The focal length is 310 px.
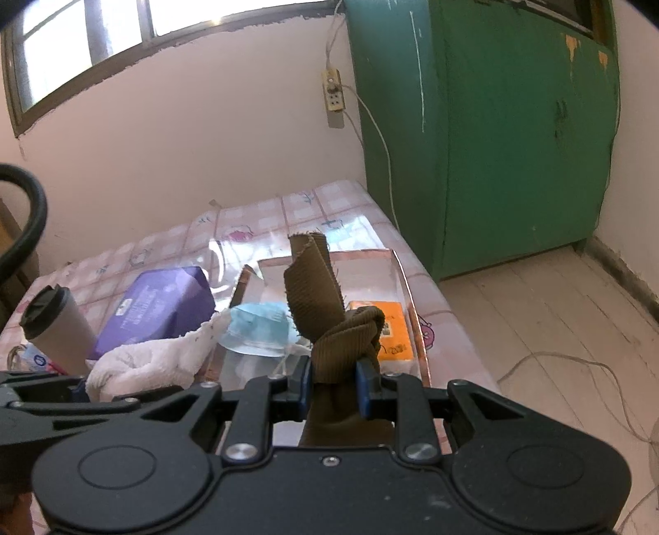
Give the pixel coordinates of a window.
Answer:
(103, 45)

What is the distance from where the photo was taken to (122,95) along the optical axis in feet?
2.534

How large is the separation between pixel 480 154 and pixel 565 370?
62.5 centimetres

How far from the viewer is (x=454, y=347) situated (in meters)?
0.294

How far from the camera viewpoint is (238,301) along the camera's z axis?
13.94 inches

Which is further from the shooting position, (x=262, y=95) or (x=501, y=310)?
(x=262, y=95)

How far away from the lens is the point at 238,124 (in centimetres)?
98.9

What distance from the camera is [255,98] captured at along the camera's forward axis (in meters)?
0.946

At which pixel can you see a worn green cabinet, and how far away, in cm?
(494,136), 58.9 cm

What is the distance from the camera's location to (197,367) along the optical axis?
184 mm

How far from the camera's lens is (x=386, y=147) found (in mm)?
901

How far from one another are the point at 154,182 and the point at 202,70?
476 mm

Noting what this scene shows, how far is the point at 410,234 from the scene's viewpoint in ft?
3.096

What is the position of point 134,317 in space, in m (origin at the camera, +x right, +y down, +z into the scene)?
(-0.203, 0.028, 0.272)

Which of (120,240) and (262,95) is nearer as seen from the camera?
(262,95)

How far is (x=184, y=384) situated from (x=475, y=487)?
0.174 m

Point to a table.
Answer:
(445,329)

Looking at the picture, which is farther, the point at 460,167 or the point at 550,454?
the point at 460,167

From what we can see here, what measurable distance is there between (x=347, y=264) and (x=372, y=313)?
236 millimetres

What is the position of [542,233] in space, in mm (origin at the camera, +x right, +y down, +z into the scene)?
(688, -185, 822)
